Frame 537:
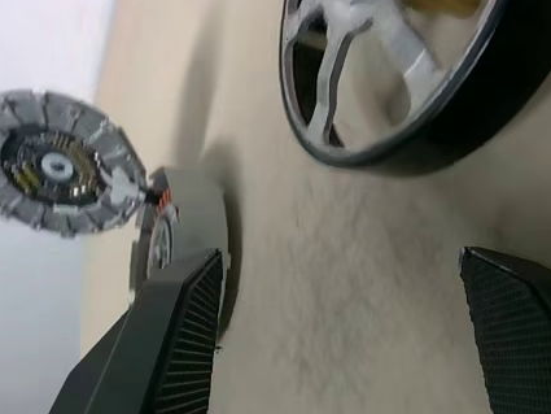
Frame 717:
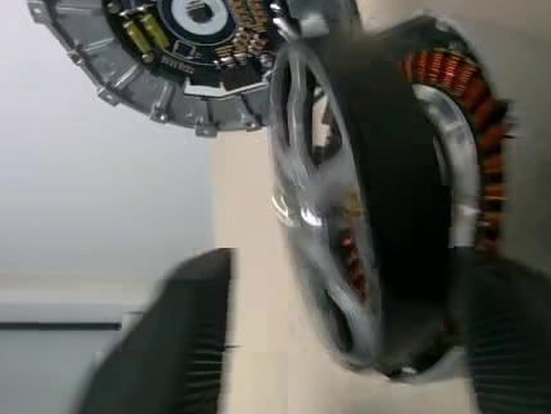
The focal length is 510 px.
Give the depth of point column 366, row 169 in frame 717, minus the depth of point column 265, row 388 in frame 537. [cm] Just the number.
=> -10.3
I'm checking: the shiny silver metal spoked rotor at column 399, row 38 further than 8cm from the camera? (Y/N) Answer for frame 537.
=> Y
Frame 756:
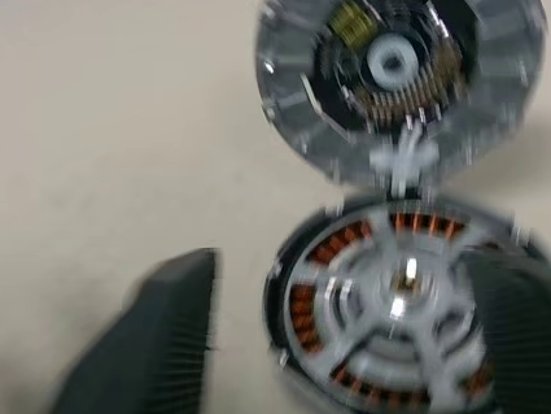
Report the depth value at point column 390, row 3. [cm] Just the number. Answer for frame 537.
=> 10.3
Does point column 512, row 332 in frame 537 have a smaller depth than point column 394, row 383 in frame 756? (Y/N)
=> Y
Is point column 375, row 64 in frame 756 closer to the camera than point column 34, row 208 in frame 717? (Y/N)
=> Y
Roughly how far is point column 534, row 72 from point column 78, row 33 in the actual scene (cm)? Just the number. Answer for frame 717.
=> 12.5
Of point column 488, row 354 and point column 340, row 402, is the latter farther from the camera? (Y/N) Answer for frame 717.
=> Y
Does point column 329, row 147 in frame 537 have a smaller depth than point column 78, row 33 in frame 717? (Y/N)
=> Y
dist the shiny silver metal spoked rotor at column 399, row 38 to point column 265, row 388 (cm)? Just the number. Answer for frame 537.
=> 13.7
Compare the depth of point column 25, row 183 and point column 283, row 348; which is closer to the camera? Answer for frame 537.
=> point column 283, row 348
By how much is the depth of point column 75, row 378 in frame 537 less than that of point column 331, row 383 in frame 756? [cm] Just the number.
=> 8.1
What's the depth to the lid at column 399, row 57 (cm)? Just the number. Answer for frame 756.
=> 17.4
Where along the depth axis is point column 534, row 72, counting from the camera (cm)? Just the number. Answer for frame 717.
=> 10.0
